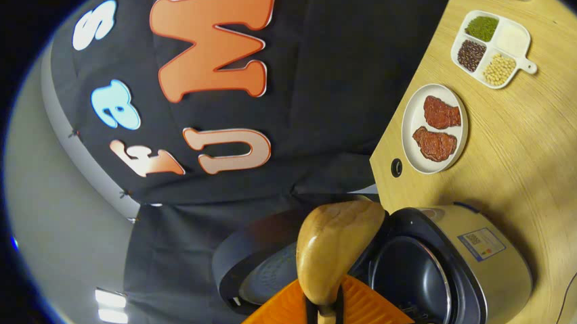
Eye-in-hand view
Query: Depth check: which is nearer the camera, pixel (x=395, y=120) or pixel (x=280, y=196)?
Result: pixel (x=395, y=120)
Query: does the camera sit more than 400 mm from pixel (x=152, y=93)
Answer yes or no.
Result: yes
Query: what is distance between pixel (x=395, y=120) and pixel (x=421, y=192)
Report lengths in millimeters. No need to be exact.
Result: about 268 mm
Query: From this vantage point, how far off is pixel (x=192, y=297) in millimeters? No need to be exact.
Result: about 752 mm
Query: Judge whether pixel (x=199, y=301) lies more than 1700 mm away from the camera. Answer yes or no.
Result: no
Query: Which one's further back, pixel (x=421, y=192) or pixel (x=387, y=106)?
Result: pixel (x=387, y=106)
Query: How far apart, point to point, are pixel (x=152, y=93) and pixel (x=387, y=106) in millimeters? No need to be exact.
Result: about 724 mm
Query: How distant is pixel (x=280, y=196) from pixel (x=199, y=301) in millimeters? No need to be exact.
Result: about 716 mm
